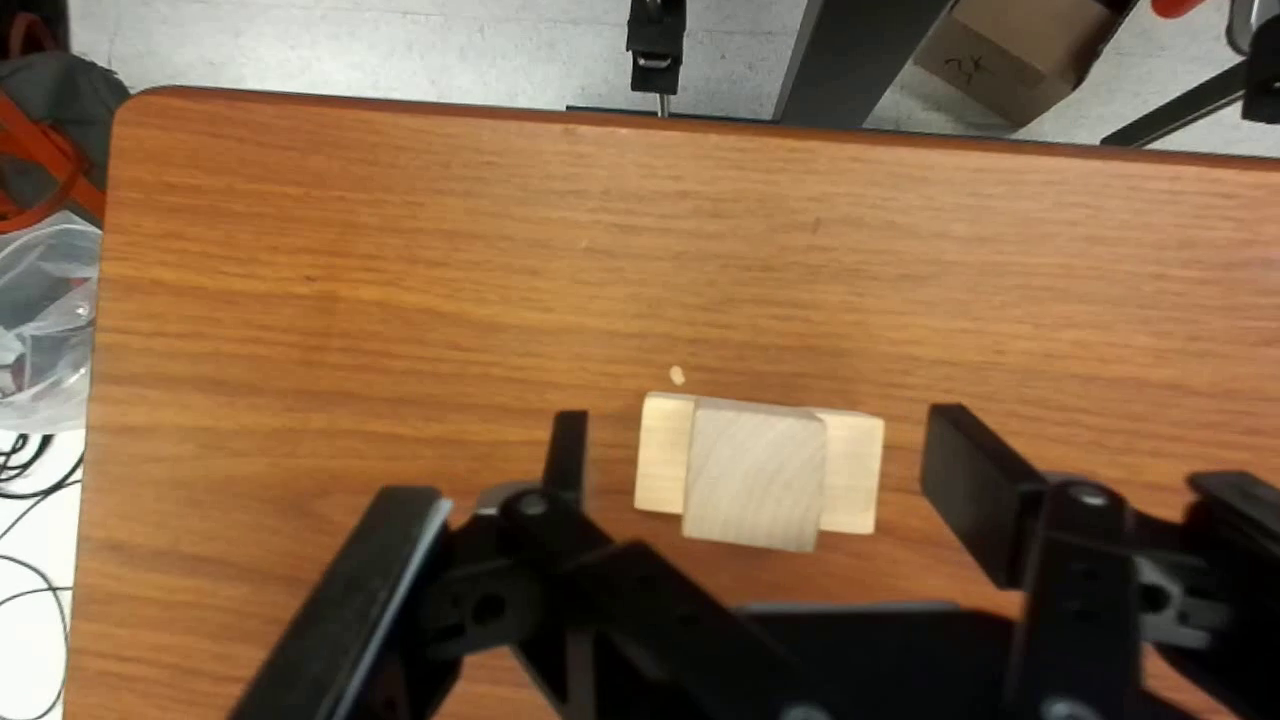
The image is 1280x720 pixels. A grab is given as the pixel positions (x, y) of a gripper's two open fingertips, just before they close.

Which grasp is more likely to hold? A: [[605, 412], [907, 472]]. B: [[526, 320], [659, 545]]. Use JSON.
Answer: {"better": "A", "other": "slips"}

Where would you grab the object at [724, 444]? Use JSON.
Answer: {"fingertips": [[740, 562], [762, 365]]}

